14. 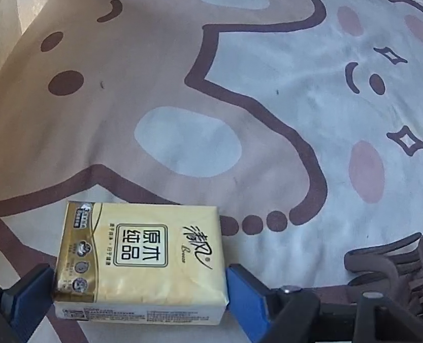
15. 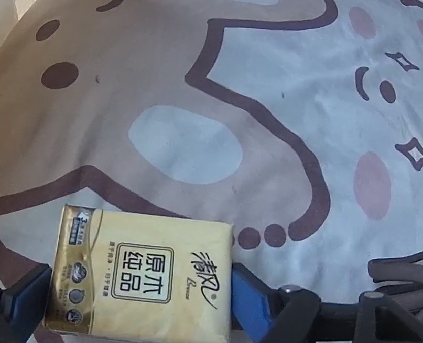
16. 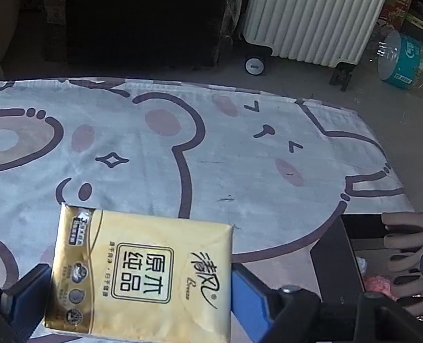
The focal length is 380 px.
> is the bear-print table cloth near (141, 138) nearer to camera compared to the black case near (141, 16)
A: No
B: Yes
B
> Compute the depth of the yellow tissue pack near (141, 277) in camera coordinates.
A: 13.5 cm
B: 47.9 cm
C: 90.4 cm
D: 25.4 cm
A
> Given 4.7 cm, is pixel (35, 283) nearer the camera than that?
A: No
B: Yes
A
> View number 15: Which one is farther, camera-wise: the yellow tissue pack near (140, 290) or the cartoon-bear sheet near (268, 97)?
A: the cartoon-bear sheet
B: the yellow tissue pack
A
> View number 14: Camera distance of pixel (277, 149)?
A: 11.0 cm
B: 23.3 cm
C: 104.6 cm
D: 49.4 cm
B
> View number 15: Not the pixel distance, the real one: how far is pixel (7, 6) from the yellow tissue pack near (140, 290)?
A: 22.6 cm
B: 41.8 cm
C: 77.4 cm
A
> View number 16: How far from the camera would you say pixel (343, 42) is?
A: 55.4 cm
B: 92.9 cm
B
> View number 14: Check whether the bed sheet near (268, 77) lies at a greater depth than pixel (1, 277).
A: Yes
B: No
A
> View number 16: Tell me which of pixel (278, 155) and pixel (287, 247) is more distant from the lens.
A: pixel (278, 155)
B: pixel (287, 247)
A
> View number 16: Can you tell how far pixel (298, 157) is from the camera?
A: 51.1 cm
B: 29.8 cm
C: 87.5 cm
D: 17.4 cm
A
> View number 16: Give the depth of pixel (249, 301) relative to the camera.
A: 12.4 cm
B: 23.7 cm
A
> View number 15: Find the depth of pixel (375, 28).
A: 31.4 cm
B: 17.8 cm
A
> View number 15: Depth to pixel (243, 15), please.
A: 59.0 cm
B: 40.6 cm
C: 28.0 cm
C
